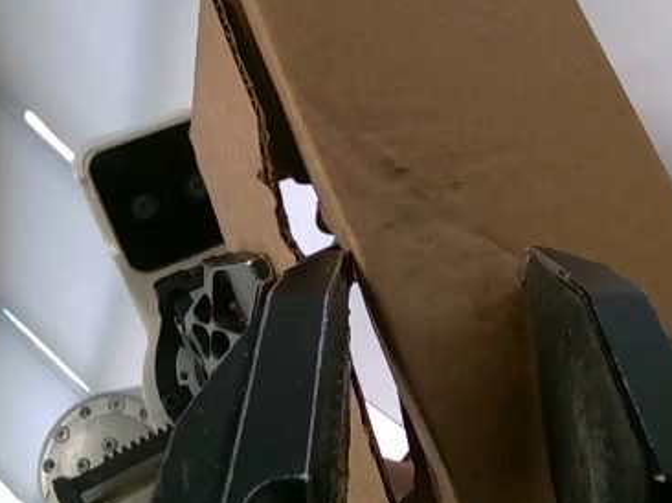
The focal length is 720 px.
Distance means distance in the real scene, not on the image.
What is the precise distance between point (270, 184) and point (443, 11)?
0.04 meters

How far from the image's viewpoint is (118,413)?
0.29 metres

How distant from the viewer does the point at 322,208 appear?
111 millimetres

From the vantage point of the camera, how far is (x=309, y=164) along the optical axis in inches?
4.19

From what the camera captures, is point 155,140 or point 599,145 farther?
point 155,140

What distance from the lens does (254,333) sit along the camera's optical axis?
0.08m

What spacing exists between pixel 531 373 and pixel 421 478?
25 millimetres

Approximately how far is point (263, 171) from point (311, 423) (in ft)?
0.22

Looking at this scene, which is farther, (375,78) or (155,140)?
(155,140)

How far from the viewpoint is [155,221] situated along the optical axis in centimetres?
22.6

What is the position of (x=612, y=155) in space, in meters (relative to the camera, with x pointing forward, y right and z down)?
(0.122, 0.048, -0.017)

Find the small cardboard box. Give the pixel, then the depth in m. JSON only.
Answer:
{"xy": [469, 195], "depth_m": 0.107}

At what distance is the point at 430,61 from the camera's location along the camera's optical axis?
0.380ft

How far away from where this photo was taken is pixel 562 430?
80mm

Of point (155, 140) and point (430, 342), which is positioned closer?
point (430, 342)

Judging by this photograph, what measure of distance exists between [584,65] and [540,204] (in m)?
0.04

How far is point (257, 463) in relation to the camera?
62mm

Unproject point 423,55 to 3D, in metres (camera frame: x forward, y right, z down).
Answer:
(0.116, 0.014, -0.032)
